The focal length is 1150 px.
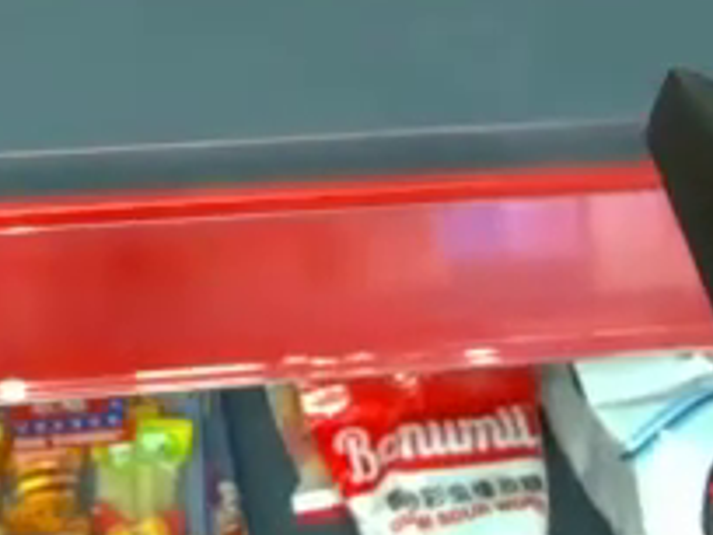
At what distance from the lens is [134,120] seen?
0.704ft

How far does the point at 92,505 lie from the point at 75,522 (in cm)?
1.3

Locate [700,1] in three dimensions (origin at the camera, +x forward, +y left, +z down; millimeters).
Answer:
(269, -76, -60)

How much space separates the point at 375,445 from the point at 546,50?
16.64 inches

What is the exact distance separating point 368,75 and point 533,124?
0.110 ft

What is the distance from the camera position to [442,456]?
0.645 meters

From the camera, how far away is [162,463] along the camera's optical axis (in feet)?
1.995

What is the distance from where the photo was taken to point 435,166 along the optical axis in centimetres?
22.5

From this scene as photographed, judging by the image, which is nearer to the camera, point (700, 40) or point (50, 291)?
point (50, 291)

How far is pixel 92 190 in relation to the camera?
0.685ft

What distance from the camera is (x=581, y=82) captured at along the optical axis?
243mm

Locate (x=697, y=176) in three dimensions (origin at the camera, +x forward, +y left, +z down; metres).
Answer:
(0.127, -0.035, -0.010)

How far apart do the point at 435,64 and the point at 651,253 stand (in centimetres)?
5.6

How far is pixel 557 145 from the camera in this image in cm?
23.2

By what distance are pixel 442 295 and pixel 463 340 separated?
1.3 centimetres

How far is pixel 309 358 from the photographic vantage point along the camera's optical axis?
0.761 ft

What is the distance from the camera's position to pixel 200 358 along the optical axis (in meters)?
0.225

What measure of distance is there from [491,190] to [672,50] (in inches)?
2.41

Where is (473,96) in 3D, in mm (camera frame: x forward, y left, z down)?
(235, -23, -35)
